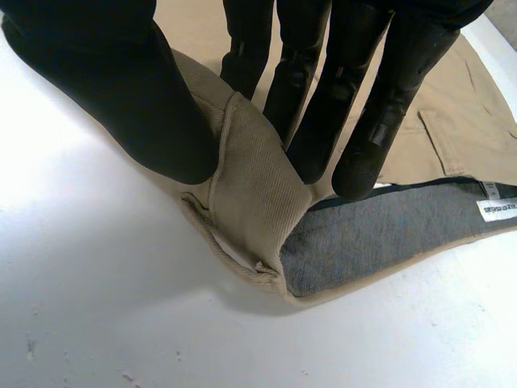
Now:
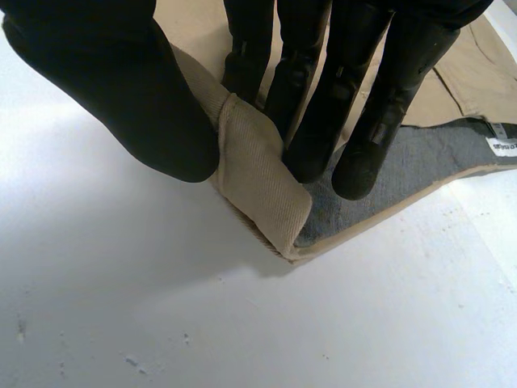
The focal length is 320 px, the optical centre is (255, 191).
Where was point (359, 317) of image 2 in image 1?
[338, 335]
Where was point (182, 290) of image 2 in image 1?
[175, 311]
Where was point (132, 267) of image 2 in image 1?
[129, 290]
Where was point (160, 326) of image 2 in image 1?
[154, 344]
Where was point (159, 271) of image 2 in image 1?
[154, 293]
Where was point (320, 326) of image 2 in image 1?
[300, 344]
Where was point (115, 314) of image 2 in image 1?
[114, 334]
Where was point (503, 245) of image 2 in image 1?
[477, 265]
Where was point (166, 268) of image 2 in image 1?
[161, 291]
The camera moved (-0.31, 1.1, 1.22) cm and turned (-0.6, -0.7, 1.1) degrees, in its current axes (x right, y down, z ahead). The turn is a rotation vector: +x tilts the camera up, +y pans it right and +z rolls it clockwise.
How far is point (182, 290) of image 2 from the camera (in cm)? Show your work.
Match in image 1: (175, 311)
Lens distortion: small
With the camera's turn undone = (175, 311) rotated by (0.6, 0.7, -1.1) degrees = (182, 308)
Parallax in y = 308 - 290 = 18 px
Pixels from centre = 308 - 191 = 117 px
Depth = (focal length * move down - pixels from centre * move ahead) / parallax = (320 * 1.1 - 117 * 1.22) / 18 = (352 - 142.74) / 18 = 209.26 / 18 = 11.6 cm
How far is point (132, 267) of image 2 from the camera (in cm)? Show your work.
Match in image 1: (129, 290)
Lens distortion: small
With the camera's turn undone = (129, 290) rotated by (0.6, 0.7, -1.1) degrees = (136, 288)
Parallax in y = 288 - 267 = 21 px
Pixels from centre = 288 - 191 = 97 px
Depth = (focal length * move down - pixels from centre * move ahead) / parallax = (320 * 1.1 - 97 * 1.22) / 21 = (352 - 118.34) / 21 = 233.66 / 21 = 11.1 cm
